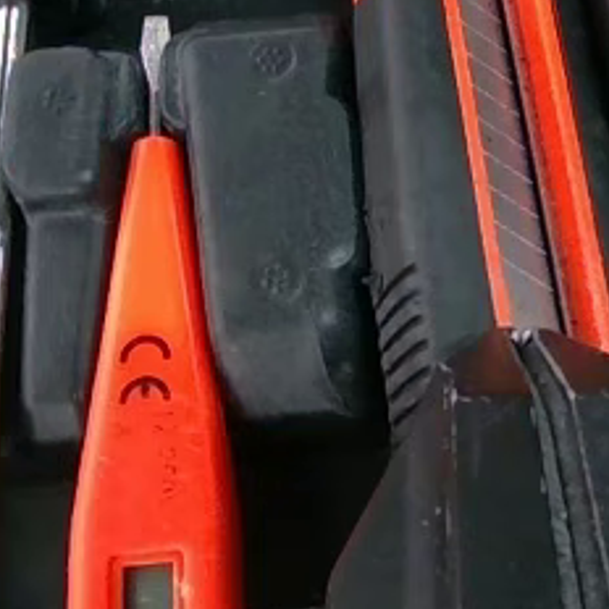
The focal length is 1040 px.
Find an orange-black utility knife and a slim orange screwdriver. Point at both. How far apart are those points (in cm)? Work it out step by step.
Orange-black utility knife: pixel (465, 74), depth ~ 11.8 cm
Slim orange screwdriver: pixel (145, 549), depth ~ 10.4 cm
Difference across the image ~ 6.0 cm
Depth difference = 11.8 - 10.4 = 1.4 cm
Straight-line distance = sqrt(difference across the image**2 + depth difference**2) = sqrt(6.0**2 + 1.4**2) = 6.2 cm
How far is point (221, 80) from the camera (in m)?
0.122
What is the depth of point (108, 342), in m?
0.113
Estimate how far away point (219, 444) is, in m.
0.110
